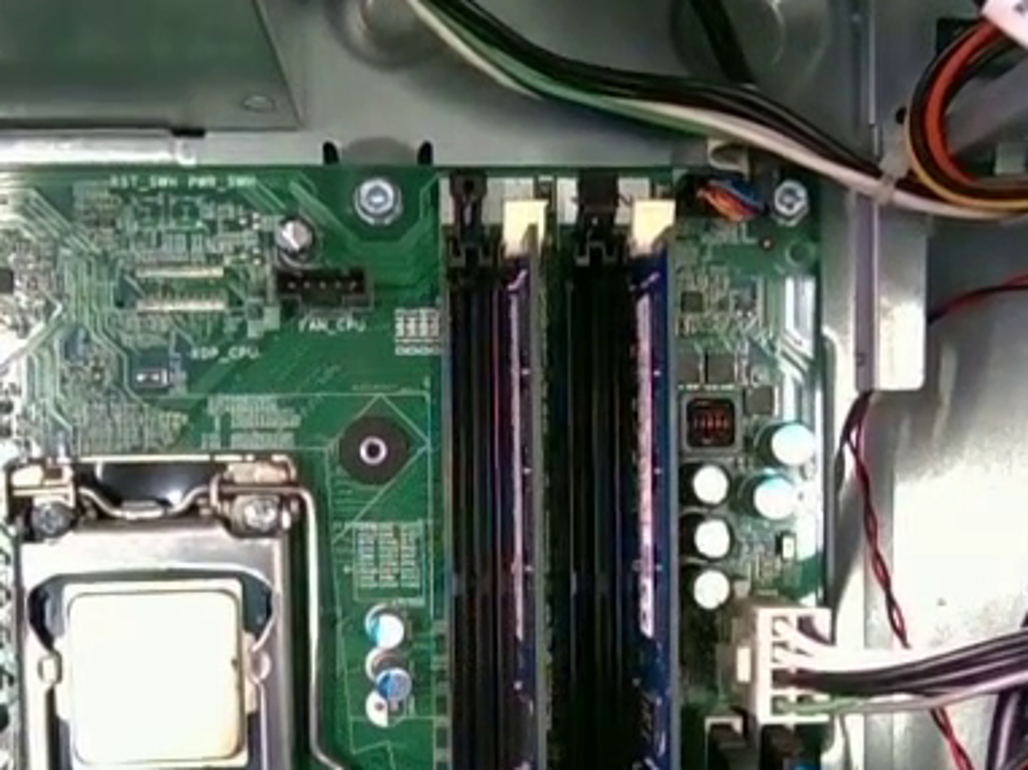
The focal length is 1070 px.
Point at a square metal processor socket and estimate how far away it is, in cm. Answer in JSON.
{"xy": [152, 677], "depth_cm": 18.2}
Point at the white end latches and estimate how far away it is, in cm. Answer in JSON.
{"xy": [649, 222], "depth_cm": 16.8}
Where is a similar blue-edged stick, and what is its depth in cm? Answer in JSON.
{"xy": [649, 542], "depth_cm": 17.2}
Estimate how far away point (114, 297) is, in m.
0.18
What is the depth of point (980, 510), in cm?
21.2
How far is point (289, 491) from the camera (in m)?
0.18
